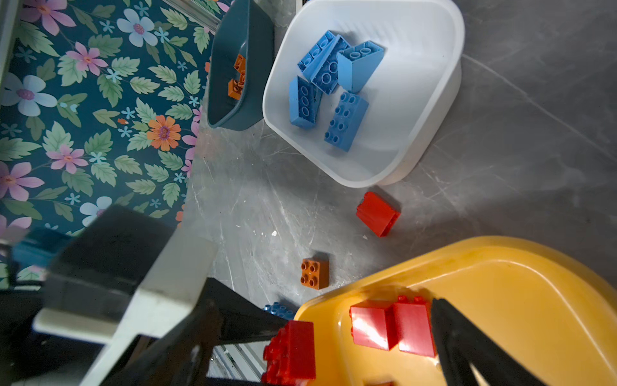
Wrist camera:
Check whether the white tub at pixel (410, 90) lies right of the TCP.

Yes.

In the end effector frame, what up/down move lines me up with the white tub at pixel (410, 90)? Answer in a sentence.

You need 6.8 cm up.

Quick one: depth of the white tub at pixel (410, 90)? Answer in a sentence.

Its depth is about 24.1 cm.

